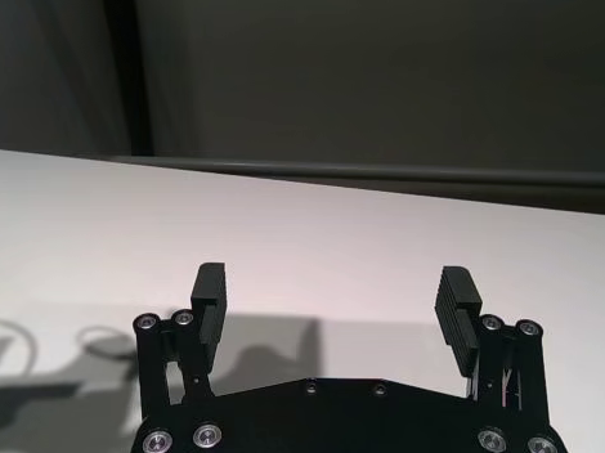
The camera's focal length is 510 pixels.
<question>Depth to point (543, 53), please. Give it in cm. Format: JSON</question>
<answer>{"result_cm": 81.9}</answer>
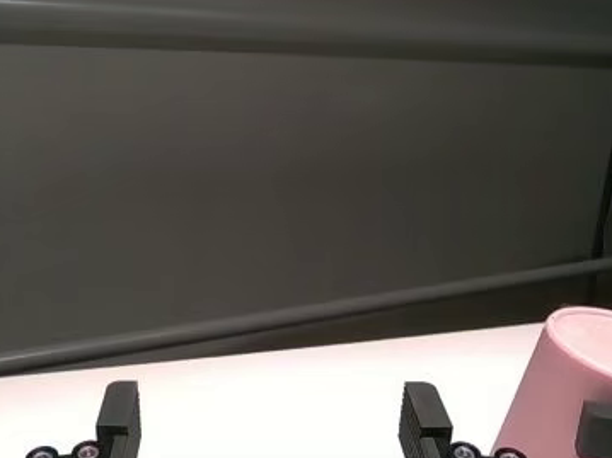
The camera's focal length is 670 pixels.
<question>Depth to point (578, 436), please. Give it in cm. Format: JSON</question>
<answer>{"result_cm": 21.6}</answer>
